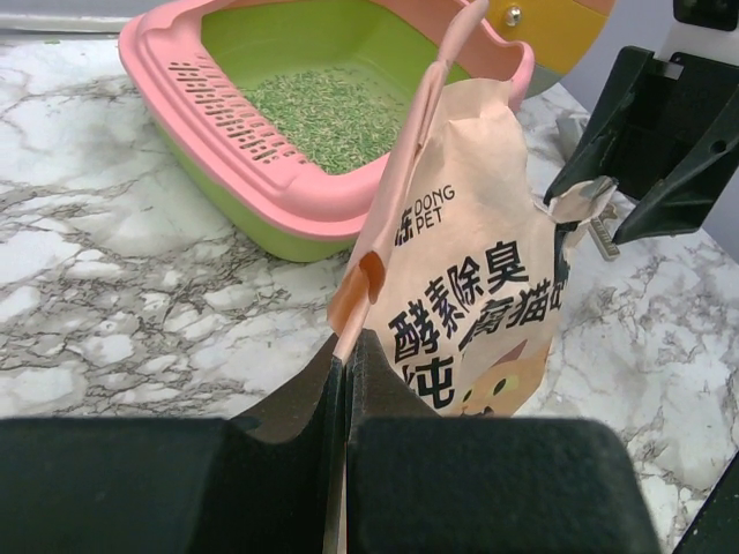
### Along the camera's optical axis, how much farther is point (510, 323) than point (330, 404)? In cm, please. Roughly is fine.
13cm

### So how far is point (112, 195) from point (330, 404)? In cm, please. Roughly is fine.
37cm

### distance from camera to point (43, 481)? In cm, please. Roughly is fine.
3cm

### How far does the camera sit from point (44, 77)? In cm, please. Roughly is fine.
42cm

